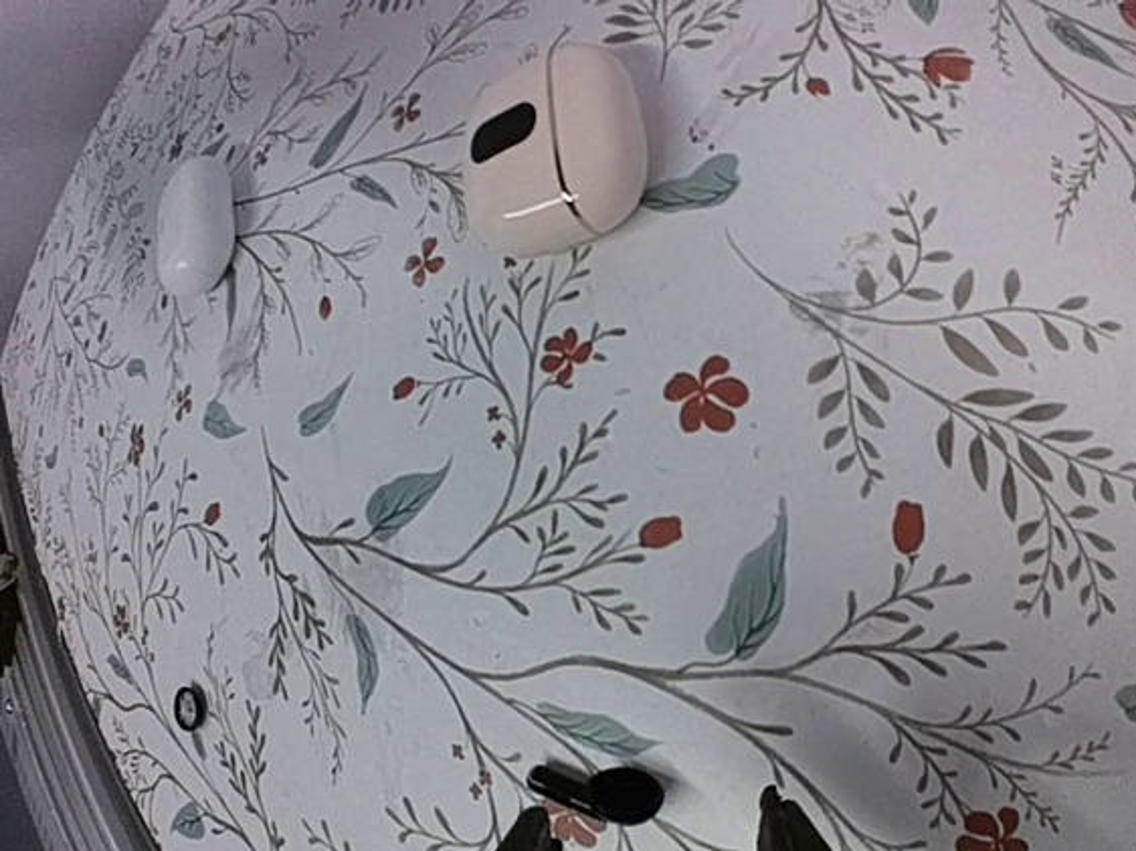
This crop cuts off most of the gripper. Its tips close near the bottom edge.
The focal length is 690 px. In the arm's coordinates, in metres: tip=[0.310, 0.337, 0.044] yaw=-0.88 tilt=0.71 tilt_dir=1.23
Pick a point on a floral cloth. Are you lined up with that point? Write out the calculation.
Floral cloth: pixel (856, 484)
Spot straight below the gripper: (735, 771)
Offset right in the picture: about 0.025 m
Offset up in the picture: about 0.055 m
Picture right, in the arm's axes = (cos(yaw), sin(yaw)) = (cos(-0.88), sin(-0.88)) = (0.637, -0.771)
Picture up, in the arm's axes = (-sin(yaw), cos(yaw)) = (0.771, 0.637)
Move = offset right * picture right + offset up * picture up = 0.025 * (0.637, -0.771) + 0.055 * (0.771, 0.637) = (0.058, 0.016) m
Goal = tip + move = (0.310, 0.337) + (0.058, 0.016) = (0.368, 0.353) m
Length of the move = sqrt(0.058^2 + 0.016^2) = 0.060 m
Lined up (within 0.02 m)? 0.060 >= 0.02, so no
